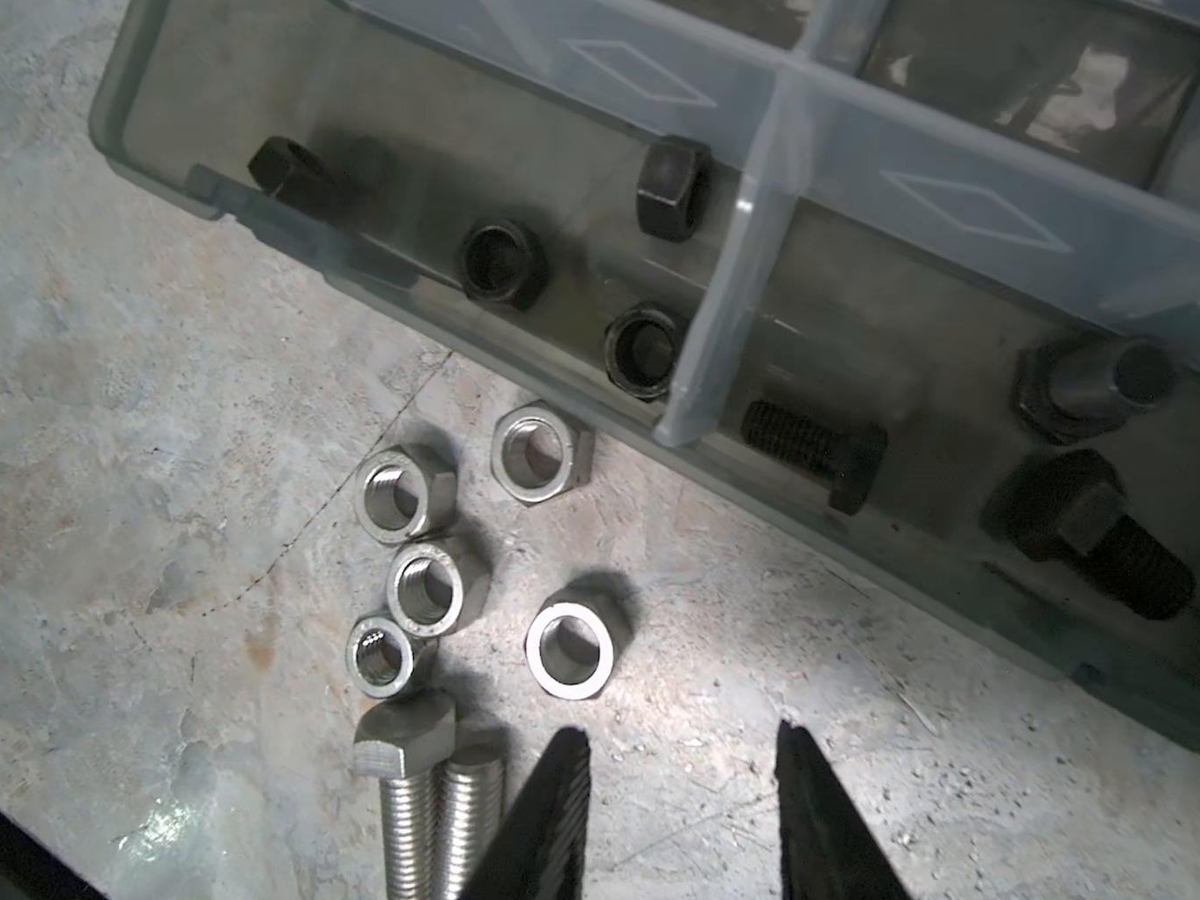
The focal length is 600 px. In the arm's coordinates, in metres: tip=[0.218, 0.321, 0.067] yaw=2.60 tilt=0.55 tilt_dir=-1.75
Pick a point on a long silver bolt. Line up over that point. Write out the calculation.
Long silver bolt: pixel (456, 844)
Spot straight below the gripper: (721, 639)
Offset right in the picture: about -0.020 m
Offset up in the picture: about 0.003 m
Picture right, in the arm's axes = (cos(yaw), sin(yaw)) = (cos(2.60), sin(2.60)) = (-0.857, 0.516)
Picture up, in the arm's axes = (-sin(yaw), cos(yaw)) = (-0.516, -0.857)
Move = offset right * picture right + offset up * picture up = -0.020 * (-0.857, 0.516) + 0.003 * (-0.516, -0.857) = (0.016, -0.013) m
New position = tip + move = (0.218, 0.321) + (0.016, -0.013) = (0.234, 0.308) m
Distance to move = sqrt(0.016^2 + (-0.013)^2) = 0.021 m
Lined up already (within 0.02 m)? 0.021 >= 0.02, so no
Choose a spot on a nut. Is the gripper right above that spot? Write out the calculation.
Nut: pixel (439, 576)
Spot straight below the gripper: (721, 639)
Offset right in the picture: about -0.080 m
Offset up in the picture: about 0.013 m
Picture right, in the arm's axes = (cos(yaw), sin(yaw)) = (cos(2.60), sin(2.60)) = (-0.857, 0.516)
Picture up, in the arm's axes = (-sin(yaw), cos(yaw)) = (-0.516, -0.857)
Move = offset right * picture right + offset up * picture up = -0.080 * (-0.857, 0.516) + 0.013 * (-0.516, -0.857) = (0.062, -0.052) m
New position = tip + move = (0.218, 0.321) + (0.062, -0.052) = (0.280, 0.269) m
Distance to move = sqrt(0.062^2 + (-0.052)^2) = 0.081 m
Lined up (within 0.02 m)? 0.081 >= 0.02, so no
